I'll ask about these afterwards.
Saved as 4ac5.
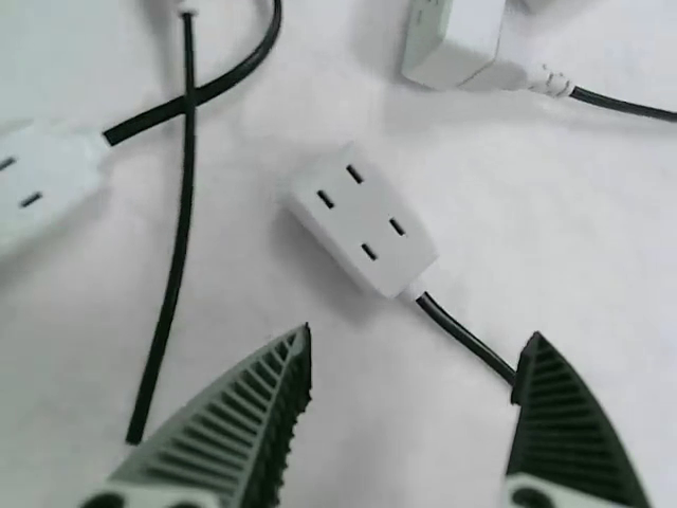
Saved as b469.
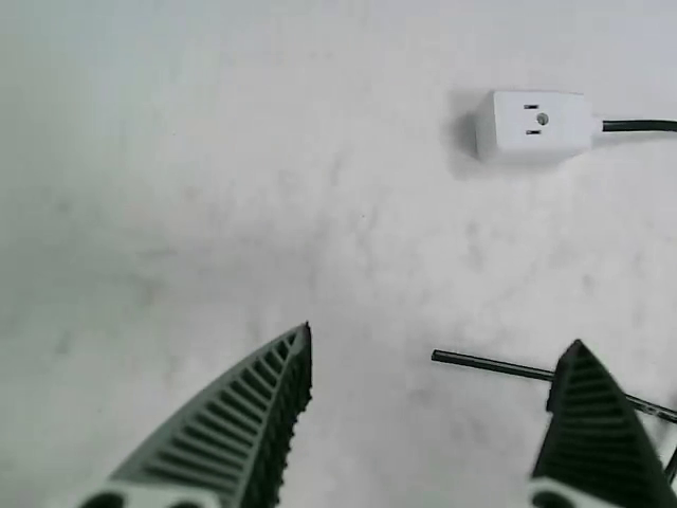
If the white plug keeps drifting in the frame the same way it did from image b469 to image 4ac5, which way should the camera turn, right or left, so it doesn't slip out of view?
left
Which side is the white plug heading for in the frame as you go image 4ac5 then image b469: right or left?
right
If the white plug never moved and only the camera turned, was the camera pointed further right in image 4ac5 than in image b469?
yes
